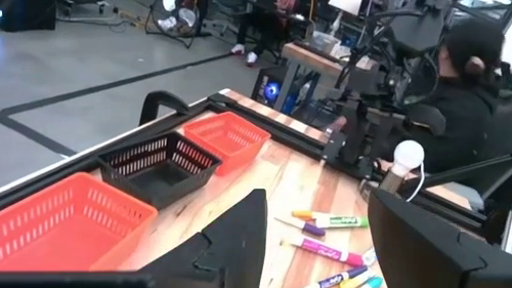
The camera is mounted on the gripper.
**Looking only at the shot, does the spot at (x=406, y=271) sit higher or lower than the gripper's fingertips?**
Lower

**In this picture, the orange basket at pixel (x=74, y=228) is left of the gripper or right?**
Left

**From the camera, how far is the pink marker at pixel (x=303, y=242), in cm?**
Approximately 51.3 centimetres

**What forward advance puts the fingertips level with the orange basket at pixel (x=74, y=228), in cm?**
Approximately 24.2 centimetres

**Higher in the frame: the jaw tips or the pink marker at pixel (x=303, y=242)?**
The jaw tips

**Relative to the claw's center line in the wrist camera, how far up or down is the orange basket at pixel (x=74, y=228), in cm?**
17.0 centimetres down

